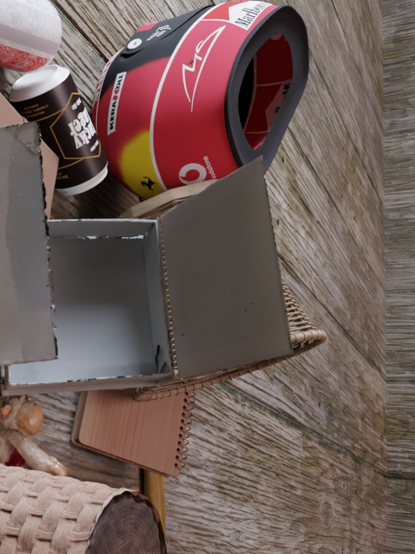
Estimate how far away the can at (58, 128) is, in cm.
77.3
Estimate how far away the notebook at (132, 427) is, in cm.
88.8
